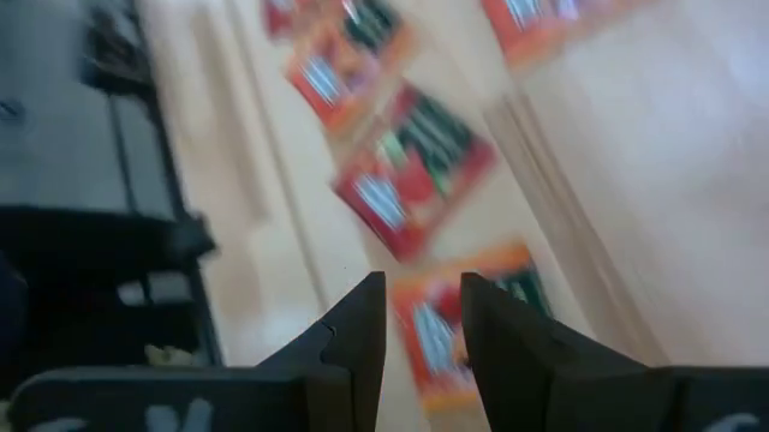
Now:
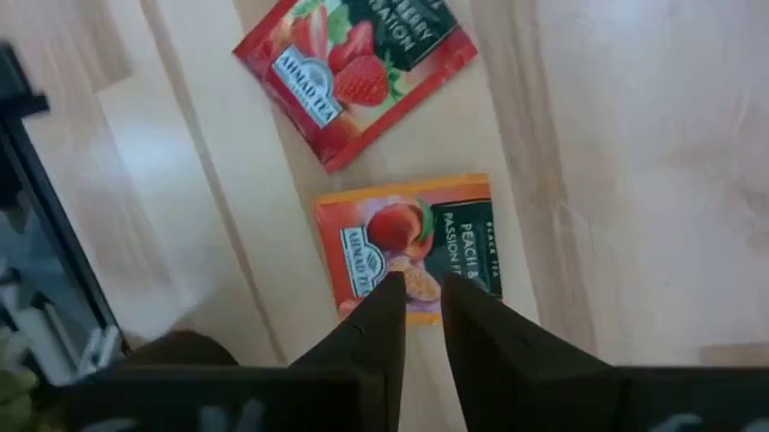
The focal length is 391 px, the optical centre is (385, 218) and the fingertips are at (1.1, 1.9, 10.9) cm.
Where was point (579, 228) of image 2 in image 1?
[631, 284]
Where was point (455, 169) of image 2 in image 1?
[499, 242]
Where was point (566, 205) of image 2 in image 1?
[612, 265]
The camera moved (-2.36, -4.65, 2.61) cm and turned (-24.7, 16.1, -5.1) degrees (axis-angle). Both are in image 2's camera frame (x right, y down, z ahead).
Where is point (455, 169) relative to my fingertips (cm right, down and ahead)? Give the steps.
In image 1: (499, 242)
Lens distortion: small
Corrected for the turn = (499, 242) rotated by (24.7, -16.1, 5.1) degrees = (393, 74)
Parallax in y = 74 - 169 = -95 px
Pixels from centre = 74 - 218 = -144 px
Depth = (focal length * move down - pixels from centre * move ahead) / parallax = (391 * (-4.65) - (-144) * 2.61) / (-95) = (-1818.15 - (-375.84)) / (-95) = -1442.31 / (-95) = 15.2 cm
Right of the camera = (x - centre x) * depth / focal length = (455 - 385) * 15.2 / 391 = 2.7 cm
Down from the camera = (y - centre y) * depth / focal length = (169 - 218) * 15.2 / 391 = -1.9 cm
Offset = (right, down, depth) - fingertips = (2.7, -1.9, 15.2) - (1.1, 1.9, 10.9) = (1.6, -3.8, 4.3) cm
Between the fingers? no
